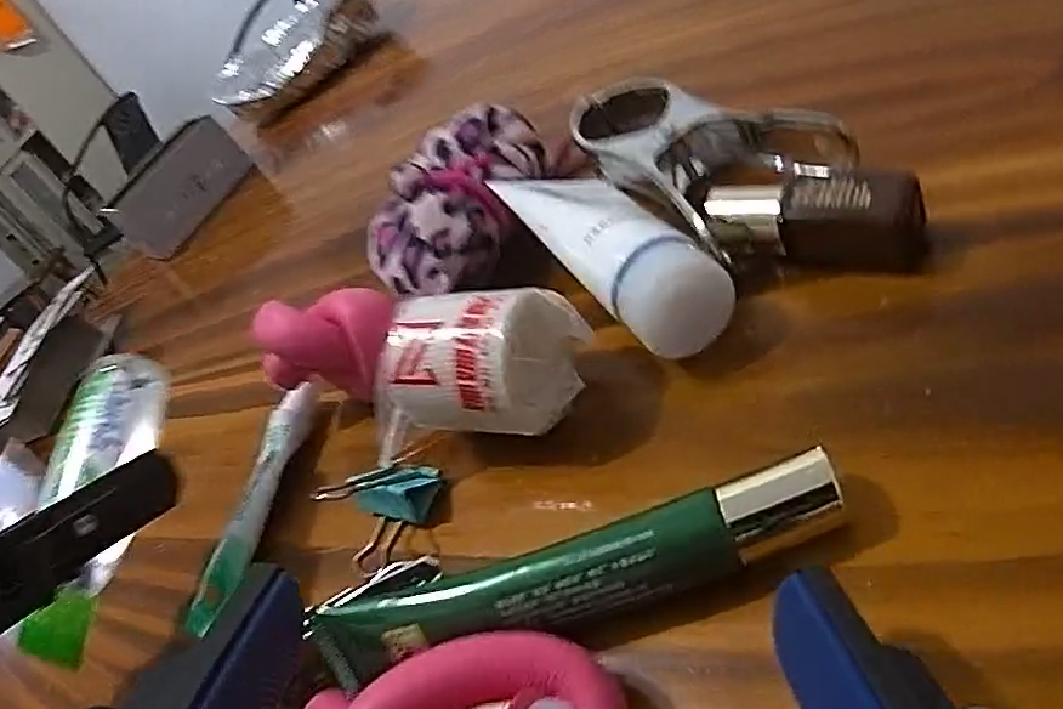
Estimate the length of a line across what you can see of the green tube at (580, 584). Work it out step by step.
Real span ~ 1.7 cm
Edge pixels: (567, 539), (592, 621)
Span in the image = sqrt((592 - 567)**2 + (621 - 539)**2) = 86 px
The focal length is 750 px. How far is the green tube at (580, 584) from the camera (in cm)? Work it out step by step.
Depth = focal length * real span / span in the image = 750 * 1.7 / 86 = 14.8 cm
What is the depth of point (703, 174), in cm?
23.1
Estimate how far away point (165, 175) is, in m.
0.50
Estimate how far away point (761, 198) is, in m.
0.19
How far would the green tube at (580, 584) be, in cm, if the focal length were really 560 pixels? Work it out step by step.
Depth = focal length * real span / span in the image = 560 * 1.7 / 86 = 11.1 cm
